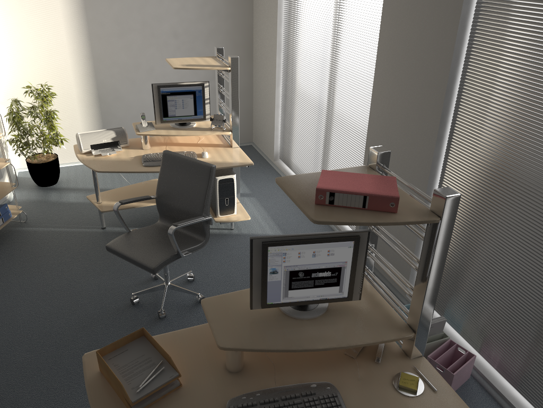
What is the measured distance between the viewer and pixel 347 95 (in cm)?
415

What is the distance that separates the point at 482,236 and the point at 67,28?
4.71 metres

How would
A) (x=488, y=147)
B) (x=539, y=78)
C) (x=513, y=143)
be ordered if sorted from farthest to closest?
(x=488, y=147) > (x=513, y=143) > (x=539, y=78)

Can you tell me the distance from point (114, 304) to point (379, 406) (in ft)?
7.54

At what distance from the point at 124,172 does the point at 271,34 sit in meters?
2.52

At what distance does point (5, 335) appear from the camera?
324 cm

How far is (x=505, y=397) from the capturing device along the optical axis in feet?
9.20

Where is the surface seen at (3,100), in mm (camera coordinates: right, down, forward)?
(-2989, -1156, 5243)

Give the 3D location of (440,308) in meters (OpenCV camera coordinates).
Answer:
(1.21, 0.75, 3.36)

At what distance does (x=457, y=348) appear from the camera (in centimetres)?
300

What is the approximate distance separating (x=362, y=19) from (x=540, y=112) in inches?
70.9

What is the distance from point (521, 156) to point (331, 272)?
1292 mm

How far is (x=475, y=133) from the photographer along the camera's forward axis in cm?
280

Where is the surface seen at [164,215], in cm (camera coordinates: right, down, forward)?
(-82, 9, 361)

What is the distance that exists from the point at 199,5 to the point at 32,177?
8.97 ft

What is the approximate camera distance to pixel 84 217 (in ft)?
15.4

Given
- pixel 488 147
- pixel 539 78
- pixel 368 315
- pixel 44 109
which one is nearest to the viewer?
pixel 368 315

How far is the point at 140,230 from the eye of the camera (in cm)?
347

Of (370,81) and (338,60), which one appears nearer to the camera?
(370,81)

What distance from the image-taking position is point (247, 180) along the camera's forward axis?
554cm

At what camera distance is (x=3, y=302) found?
3538 mm

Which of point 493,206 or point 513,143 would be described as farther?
point 493,206

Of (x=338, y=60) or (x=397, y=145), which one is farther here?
(x=338, y=60)
